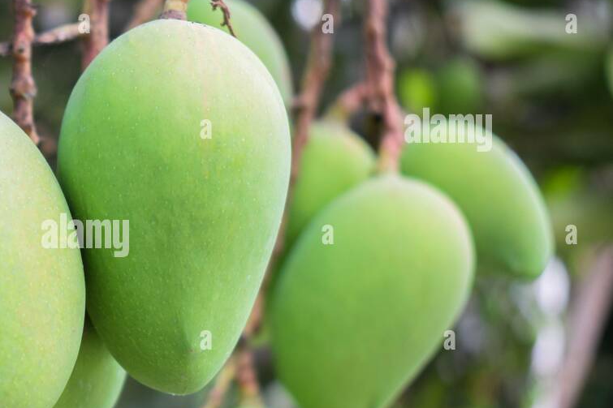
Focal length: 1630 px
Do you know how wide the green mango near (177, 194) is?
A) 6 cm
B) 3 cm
A

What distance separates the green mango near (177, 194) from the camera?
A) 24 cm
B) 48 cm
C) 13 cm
B

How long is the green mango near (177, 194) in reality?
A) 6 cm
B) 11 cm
B

